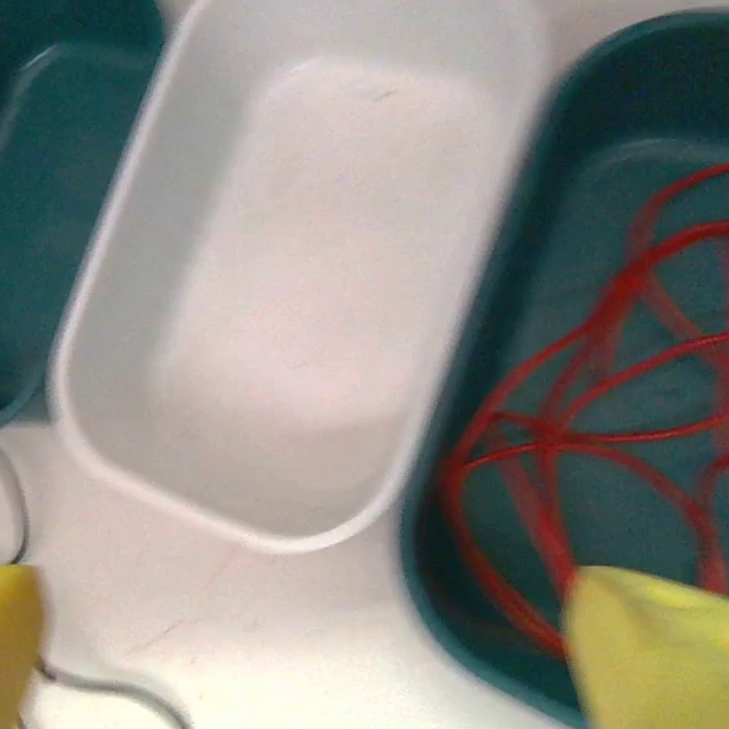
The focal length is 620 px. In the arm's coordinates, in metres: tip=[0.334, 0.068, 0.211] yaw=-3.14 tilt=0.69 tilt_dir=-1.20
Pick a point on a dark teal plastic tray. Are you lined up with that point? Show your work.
Dark teal plastic tray: at (685, 92)
Going straight down, the gripper lands at: (414, 534)
Gap right in the image ≈ 0.107 m
Gap up in the image ≈ 0.170 m
Image right, in the arm's axes = (cos(yaw), sin(yaw)) = (cos(-3.14), sin(-3.14)) = (-1.000, -0.002)
Image up, in the arm's axes = (-sin(yaw), cos(yaw)) = (0.002, -1.000)
Move = gap right × image right + gap up × image up = 0.107 × (-1.000, -0.002) + 0.170 × (0.002, -1.000) = (-0.107, -0.170) m
New position = tip + move = (0.334, 0.068) + (-0.107, -0.170) = (0.227, -0.102) m
Distance to move = √((-0.107)² + (-0.170)²) = 0.201 m
Lined up (within 0.02 m)? 0.201 ≥ 0.02, so no
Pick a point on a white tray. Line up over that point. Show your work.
White tray: at (288, 253)
Going straight down, the gripper lands at: (414, 534)
Gap right in the image ≈ -0.068 m
Gap up in the image ≈ 0.133 m
Image right, in the arm's axes = (cos(yaw), sin(yaw)) = (cos(-3.14), sin(-3.14)) = (-1.000, -0.002)
Image up, in the arm's axes = (-sin(yaw), cos(yaw)) = (0.002, -1.000)
Move = gap right × image right + gap up × image up = -0.068 × (-1.000, -0.002) + 0.133 × (0.002, -1.000) = (0.068, -0.133) m
New position = tip + move = (0.334, 0.068) + (0.068, -0.133) = (0.402, -0.065) m
Distance to move = √(0.068² + (-0.133)²) = 0.149 m
Lined up before moving (within 0.02 m)? 0.149 ≥ 0.02, so no
